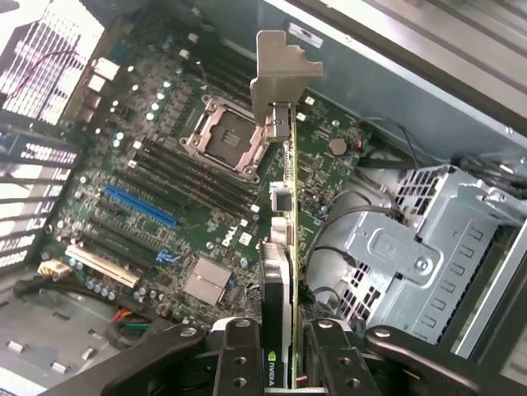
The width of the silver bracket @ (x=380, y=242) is 4.8 cm.
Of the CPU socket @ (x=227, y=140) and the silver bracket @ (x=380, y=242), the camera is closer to the silver bracket.
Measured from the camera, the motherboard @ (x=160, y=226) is 37.7 cm away.
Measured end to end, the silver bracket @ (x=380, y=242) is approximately 8.6 cm.
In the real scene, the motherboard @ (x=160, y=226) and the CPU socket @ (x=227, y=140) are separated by 12.6 cm, point to point.
